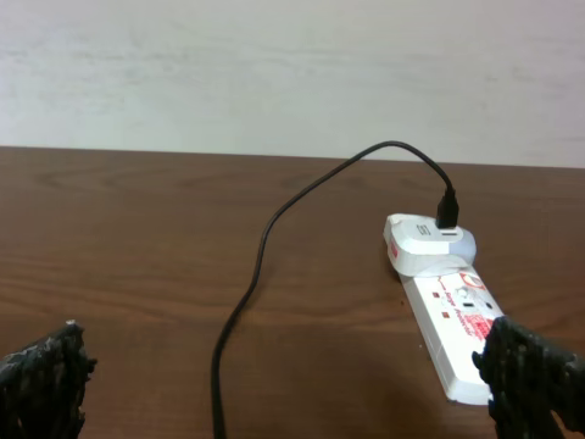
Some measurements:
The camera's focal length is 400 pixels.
How far is the surface at (99,72) from me, looking through this camera?
[A] 53.4 cm
[B] 82.0 cm
[C] 34.8 cm
[D] 22.7 cm
[A] 53.4 cm
The surface at (334,374) from the surface at (279,229), distance?
[A] 38.9 cm
[B] 18.8 cm
[B] 18.8 cm
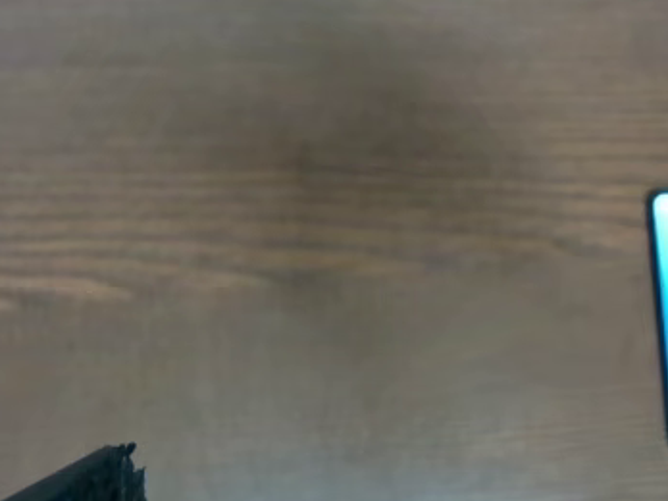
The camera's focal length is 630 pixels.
How far is the surface at (305,405) from me, looking through this camera?
[A] 62.8 cm
[B] 115.4 cm
[C] 34.1 cm
[D] 18.6 cm
[C] 34.1 cm
The surface at (422,145) from the surface at (484,118), distance?
[A] 2.2 cm
[B] 4.4 cm
[B] 4.4 cm
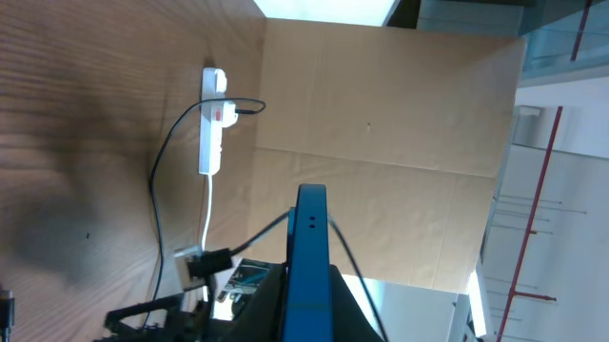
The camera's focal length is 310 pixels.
How far is the surface at (177,209) from me, looking through this camera?
[A] 105.4 cm
[B] 28.7 cm
[C] 55.0 cm
[D] 202.1 cm
[C] 55.0 cm
The surface at (461,324) from the surface at (498,269), distance?
[A] 85.4 cm
[B] 35.9 cm
[C] 55.4 cm
[A] 85.4 cm
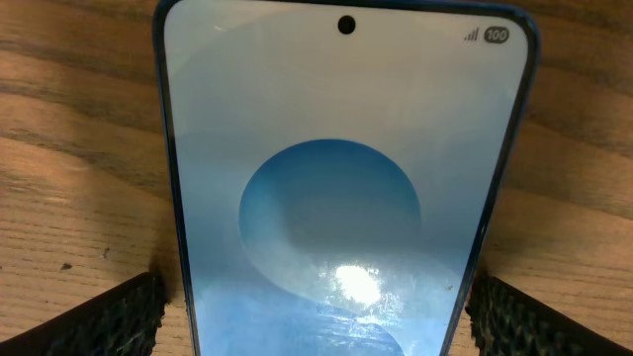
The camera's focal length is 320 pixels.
How far is the surface at (331,222) from me, looking through this camera?
[A] 15.8 cm
[B] 7.9 cm
[B] 7.9 cm
The surface at (182,172) from the surface at (331,222), distance?
[A] 3.7 cm
[B] 7.7 cm
[A] 3.7 cm
